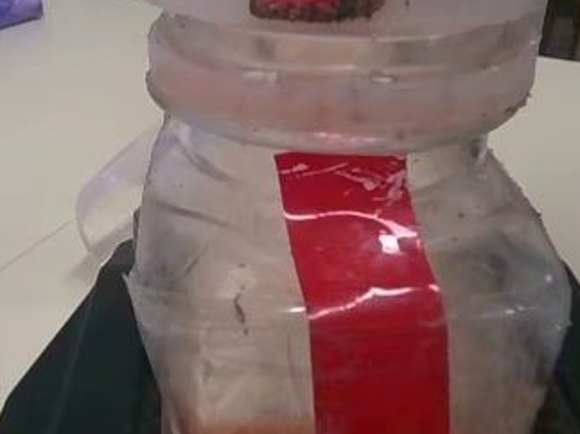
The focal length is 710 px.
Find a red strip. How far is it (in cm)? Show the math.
Pixel: (377, 330)
Edge pixels: (313, 379), (447, 365)
Apparent size = sqrt((447 - 313)^2 + (379 - 365)^2) = 135 px
Actual size ≈ 1.1 cm
Distance from the camera = focal length * actual size / apparent size = 710 * 1.1 / 135 = 5.8 cm
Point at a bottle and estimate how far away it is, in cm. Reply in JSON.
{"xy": [351, 286], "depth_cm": 6.0}
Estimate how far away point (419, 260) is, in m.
0.061
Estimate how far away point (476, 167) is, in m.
0.068
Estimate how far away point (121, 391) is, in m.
0.064
